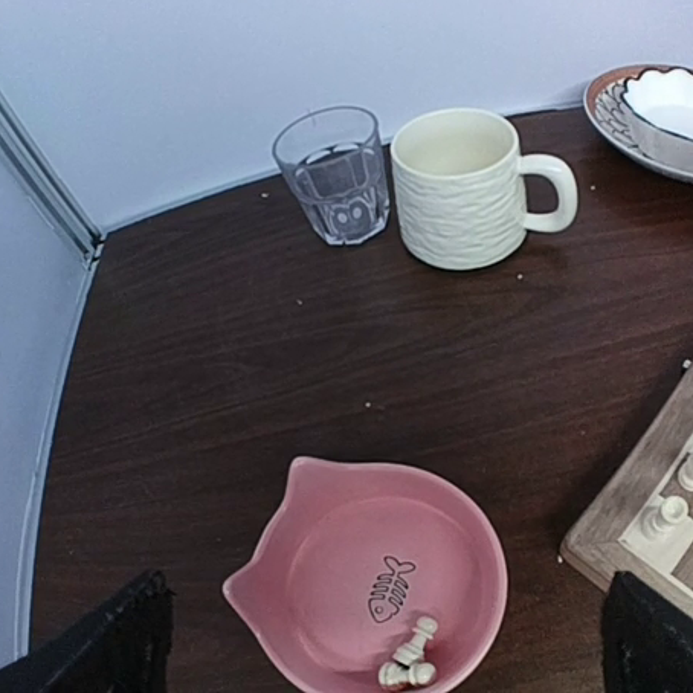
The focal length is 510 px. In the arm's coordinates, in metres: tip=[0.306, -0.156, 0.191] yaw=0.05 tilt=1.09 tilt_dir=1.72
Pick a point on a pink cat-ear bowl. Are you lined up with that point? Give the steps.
Pink cat-ear bowl: pixel (371, 548)
Where the gripper would land if lowered straight down: (450, 648)
Offset right in the picture ~ -0.041 m
Offset up in the picture ~ 0.057 m
Picture right, in the arm's axes = (cos(yaw), sin(yaw)) = (cos(0.05), sin(0.05)) = (0.999, 0.050)
Picture up, in the arm's axes = (-sin(yaw), cos(yaw)) = (-0.050, 0.999)
Move = offset right * picture right + offset up * picture up = -0.041 * (0.999, 0.050) + 0.057 * (-0.050, 0.999) = (-0.044, 0.055) m
Target = tip + move = (0.306, -0.156) + (-0.044, 0.055) = (0.262, -0.101) m
Length of the move = sqrt((-0.044)**2 + 0.055**2) = 0.070 m
Lined up (within 0.02 m)? 0.070 >= 0.02, so no
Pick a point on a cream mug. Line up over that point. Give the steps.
Cream mug: pixel (441, 144)
Where the gripper would land if lowered straight down: (450, 648)
Offset right in the picture ~ 0.020 m
Offset up in the picture ~ 0.330 m
Picture right, in the arm's axes = (cos(yaw), sin(yaw)) = (cos(0.05), sin(0.05)) = (0.999, 0.050)
Picture up, in the arm's axes = (-sin(yaw), cos(yaw)) = (-0.050, 0.999)
Move = offset right * picture right + offset up * picture up = 0.020 * (0.999, 0.050) + 0.330 * (-0.050, 0.999) = (0.003, 0.331) m
Target = tip + move = (0.306, -0.156) + (0.003, 0.331) = (0.309, 0.175) m
Length of the move = sqrt(0.003**2 + 0.331**2) = 0.331 m
Lined up to begin with (within 0.02 m)? 0.331 >= 0.02, so no
